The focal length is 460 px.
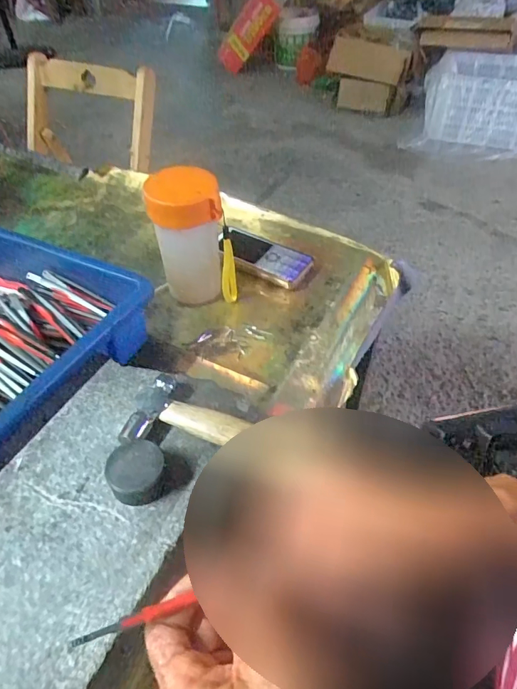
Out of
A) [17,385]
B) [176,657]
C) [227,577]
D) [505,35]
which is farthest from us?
[505,35]

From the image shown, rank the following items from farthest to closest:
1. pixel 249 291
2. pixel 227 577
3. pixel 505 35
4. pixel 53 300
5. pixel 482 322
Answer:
pixel 505 35 → pixel 482 322 → pixel 249 291 → pixel 53 300 → pixel 227 577

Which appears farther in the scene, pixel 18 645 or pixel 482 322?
pixel 482 322

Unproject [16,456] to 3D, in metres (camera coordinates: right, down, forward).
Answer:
(-0.169, 0.078, 0.321)

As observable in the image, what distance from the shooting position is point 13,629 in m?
0.249

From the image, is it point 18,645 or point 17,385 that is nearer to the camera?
point 18,645

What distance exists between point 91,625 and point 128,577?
2.9cm

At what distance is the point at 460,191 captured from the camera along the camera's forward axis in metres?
1.681

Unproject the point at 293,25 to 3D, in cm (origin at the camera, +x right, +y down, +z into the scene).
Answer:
(17.1, -154.8, 223.5)

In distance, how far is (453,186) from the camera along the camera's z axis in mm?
1702

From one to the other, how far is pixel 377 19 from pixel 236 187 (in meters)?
1.188

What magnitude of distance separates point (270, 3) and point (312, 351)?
7.501 ft

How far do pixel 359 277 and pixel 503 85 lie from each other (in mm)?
1727

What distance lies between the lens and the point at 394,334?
3.979 feet

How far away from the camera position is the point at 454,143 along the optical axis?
6.110 ft

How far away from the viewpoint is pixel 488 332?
4.004ft

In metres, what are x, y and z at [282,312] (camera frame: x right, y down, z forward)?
(0.026, -0.035, 0.504)

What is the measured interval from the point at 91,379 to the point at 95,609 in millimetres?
171

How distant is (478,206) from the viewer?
161.4 cm

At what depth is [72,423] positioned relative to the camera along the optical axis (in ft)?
1.113

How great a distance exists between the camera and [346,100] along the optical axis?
205.0cm

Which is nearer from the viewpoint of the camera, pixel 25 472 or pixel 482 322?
pixel 25 472

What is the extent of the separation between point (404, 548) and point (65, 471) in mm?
221
